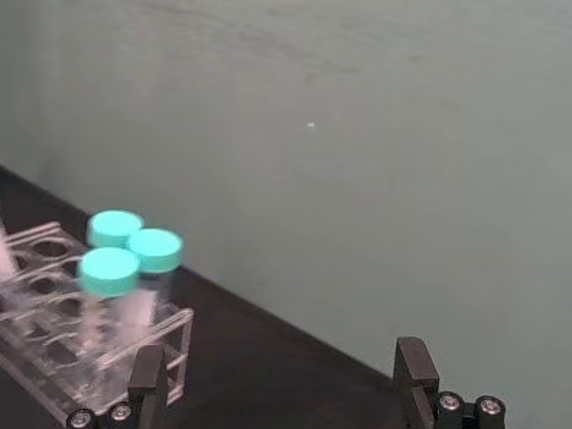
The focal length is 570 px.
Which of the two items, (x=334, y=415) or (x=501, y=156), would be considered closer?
(x=334, y=415)

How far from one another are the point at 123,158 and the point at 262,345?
2.365 ft

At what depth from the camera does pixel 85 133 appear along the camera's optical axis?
1.14 m

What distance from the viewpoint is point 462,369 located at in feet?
2.89

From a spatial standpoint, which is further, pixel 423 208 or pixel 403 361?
pixel 423 208

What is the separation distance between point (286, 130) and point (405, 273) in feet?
0.93

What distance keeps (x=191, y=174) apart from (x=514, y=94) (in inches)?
22.14

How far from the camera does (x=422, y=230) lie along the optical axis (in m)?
0.83

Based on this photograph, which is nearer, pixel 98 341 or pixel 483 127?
pixel 98 341

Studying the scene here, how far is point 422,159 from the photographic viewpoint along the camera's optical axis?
79.1 cm

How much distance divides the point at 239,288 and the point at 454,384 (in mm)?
396

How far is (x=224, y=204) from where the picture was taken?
1.01 metres

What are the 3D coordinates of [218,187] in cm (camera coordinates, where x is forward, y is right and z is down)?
(100.2, -11.9, -4.9)

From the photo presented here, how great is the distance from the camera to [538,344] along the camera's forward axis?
0.80 metres

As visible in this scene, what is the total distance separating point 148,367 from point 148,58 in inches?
36.26

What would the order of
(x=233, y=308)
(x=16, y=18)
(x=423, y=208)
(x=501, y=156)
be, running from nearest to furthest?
(x=233, y=308)
(x=501, y=156)
(x=423, y=208)
(x=16, y=18)

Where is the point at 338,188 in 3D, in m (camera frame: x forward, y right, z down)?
(0.876, 0.080, -0.041)

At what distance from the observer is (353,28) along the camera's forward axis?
2.557 feet

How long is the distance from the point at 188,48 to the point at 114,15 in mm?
179

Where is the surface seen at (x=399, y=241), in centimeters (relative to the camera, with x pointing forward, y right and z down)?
(85.5, 16.6, 3.9)

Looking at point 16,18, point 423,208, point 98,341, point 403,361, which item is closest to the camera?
point 403,361

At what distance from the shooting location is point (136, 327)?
0.37 metres

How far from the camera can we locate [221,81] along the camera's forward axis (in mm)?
923
